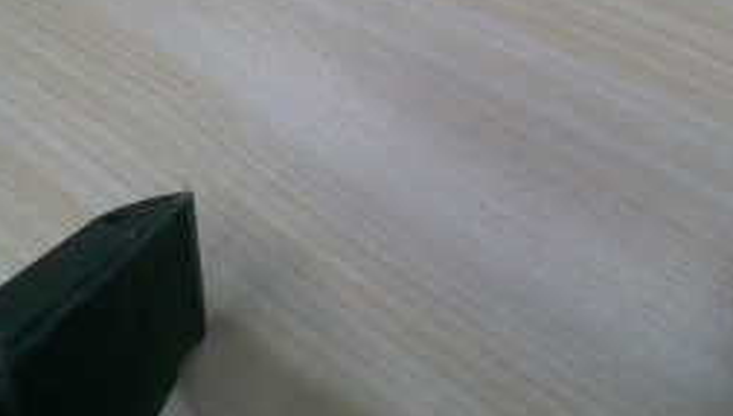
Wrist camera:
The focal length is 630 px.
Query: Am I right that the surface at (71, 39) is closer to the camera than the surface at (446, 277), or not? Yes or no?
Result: no
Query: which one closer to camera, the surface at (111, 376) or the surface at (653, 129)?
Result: surface at (111, 376)
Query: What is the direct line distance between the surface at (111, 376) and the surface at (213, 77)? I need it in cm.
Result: 6.8
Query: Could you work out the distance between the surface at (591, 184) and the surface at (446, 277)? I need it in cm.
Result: 3.0
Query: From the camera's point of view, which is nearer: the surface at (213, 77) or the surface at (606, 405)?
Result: surface at (606, 405)
